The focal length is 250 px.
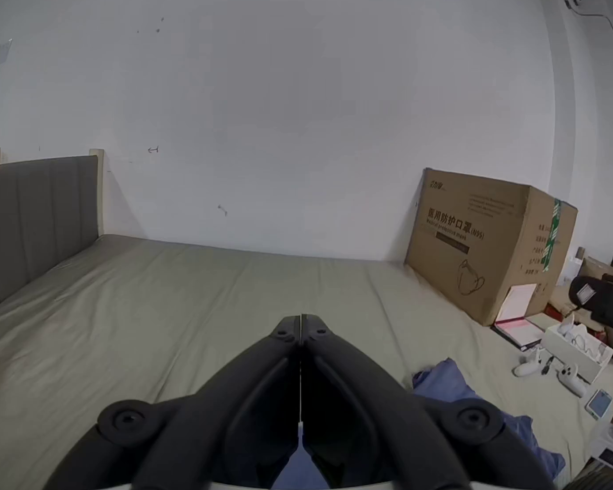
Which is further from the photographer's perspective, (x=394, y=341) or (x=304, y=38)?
(x=304, y=38)

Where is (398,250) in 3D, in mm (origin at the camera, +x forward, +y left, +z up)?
(1251, -474, -38)

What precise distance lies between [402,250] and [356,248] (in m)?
0.27

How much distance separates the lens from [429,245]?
1.08 m

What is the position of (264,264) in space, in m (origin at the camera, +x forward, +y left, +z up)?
(0.970, 0.162, -0.076)

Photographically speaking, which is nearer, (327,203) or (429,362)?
(429,362)

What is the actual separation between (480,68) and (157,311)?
1.88 m

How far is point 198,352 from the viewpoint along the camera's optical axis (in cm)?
47.1

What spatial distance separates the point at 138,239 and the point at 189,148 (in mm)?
457

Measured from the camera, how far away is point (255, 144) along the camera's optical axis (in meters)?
0.94

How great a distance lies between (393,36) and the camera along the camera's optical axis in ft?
2.84

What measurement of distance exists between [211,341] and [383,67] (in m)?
1.24

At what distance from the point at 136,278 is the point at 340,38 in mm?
1234

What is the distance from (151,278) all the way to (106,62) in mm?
982

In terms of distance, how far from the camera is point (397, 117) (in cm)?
101.4

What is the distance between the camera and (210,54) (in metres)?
0.77

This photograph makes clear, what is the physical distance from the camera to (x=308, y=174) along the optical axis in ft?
3.38

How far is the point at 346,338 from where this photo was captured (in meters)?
0.61

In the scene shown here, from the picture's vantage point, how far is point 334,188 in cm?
107.4

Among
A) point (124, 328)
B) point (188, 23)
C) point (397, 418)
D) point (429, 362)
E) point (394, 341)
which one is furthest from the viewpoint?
point (188, 23)

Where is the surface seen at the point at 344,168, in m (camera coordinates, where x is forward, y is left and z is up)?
(1.052, -0.167, 0.330)

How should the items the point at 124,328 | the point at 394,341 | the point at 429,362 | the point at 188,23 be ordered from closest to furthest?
the point at 124,328
the point at 429,362
the point at 394,341
the point at 188,23

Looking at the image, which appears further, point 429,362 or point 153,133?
point 153,133
